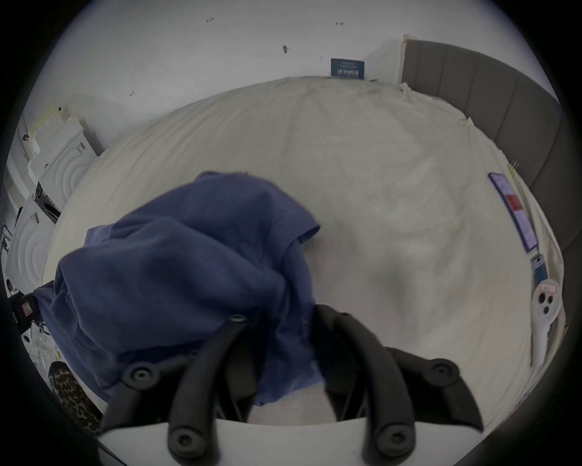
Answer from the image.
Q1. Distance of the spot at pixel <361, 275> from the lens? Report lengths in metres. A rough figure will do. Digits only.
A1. 0.12

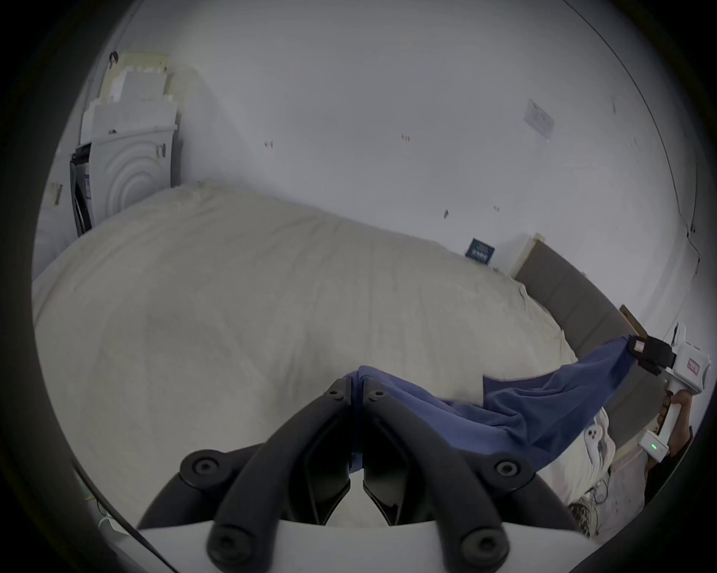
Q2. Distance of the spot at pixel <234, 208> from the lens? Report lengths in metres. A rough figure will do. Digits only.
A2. 0.71

